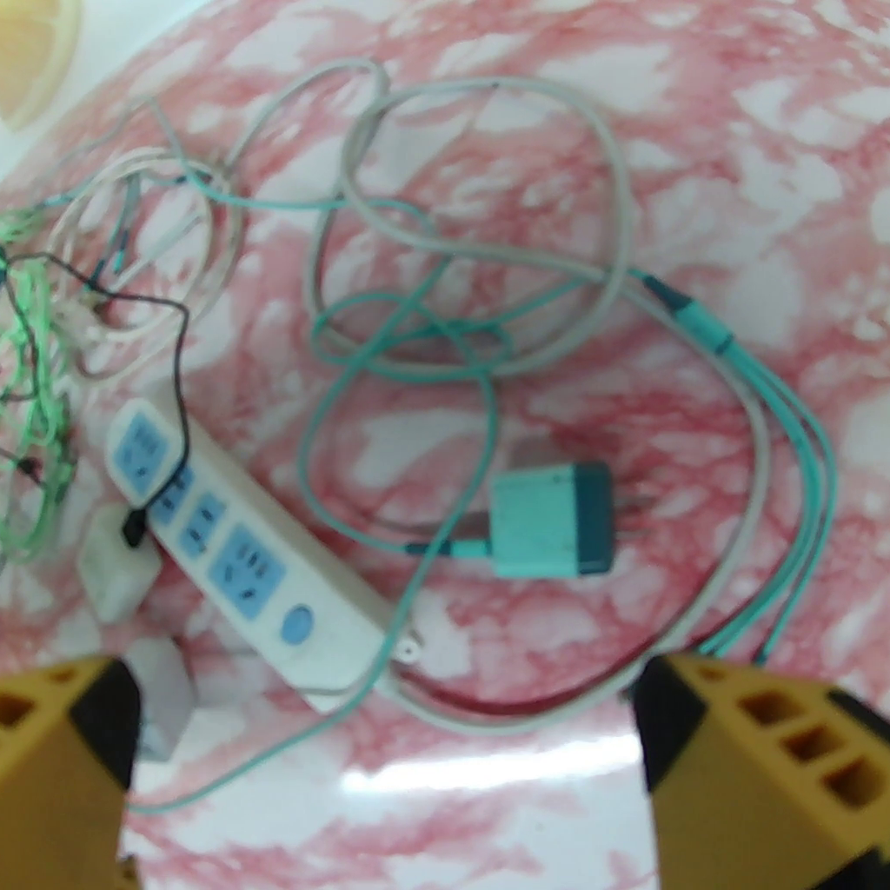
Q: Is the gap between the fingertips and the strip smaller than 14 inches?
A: Yes.
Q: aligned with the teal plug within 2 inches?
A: No.
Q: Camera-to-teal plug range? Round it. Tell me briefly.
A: Somewhere near 8 inches.
